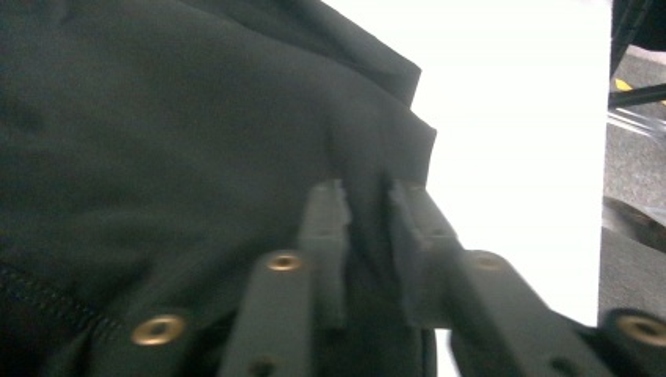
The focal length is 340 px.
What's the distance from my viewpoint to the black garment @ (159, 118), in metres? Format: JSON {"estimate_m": 0.137}
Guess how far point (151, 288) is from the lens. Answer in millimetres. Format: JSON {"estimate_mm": 106}
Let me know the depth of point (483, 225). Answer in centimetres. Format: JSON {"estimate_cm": 12.7}
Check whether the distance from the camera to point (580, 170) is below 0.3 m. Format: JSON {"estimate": true}
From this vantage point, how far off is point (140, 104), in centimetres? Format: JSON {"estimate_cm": 13.9}
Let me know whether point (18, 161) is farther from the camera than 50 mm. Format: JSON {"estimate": true}
